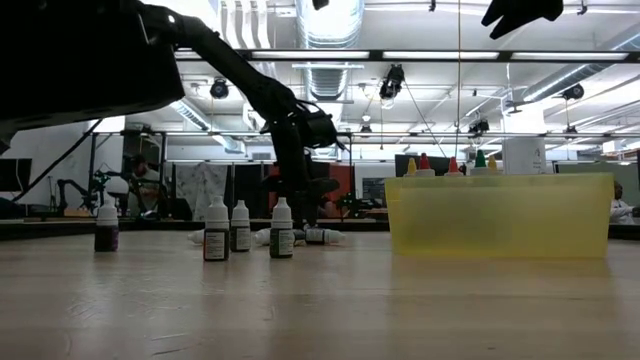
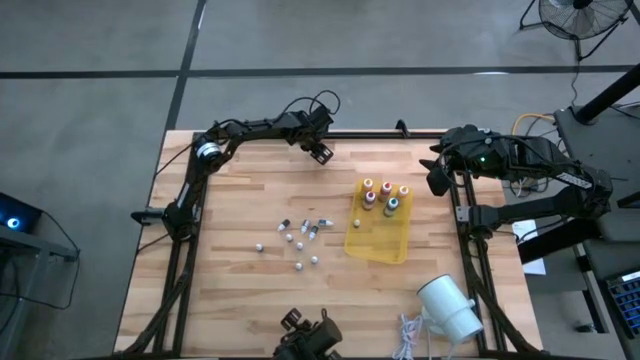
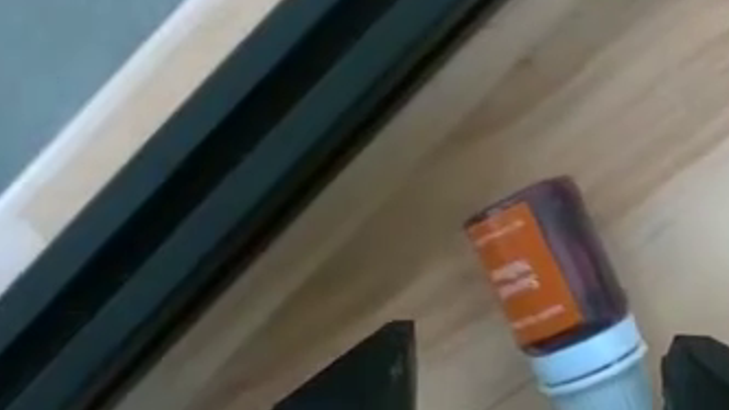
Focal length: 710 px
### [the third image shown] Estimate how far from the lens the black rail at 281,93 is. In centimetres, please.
I'd estimate 11.2 centimetres.

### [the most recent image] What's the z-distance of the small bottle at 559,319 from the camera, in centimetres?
Roughly 10.1 centimetres.

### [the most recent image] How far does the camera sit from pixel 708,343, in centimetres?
About 9.2 centimetres.

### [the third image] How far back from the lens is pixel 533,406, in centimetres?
Somewhere near 11.5 centimetres.

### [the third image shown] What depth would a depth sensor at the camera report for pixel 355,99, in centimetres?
11.0 centimetres, roughly.

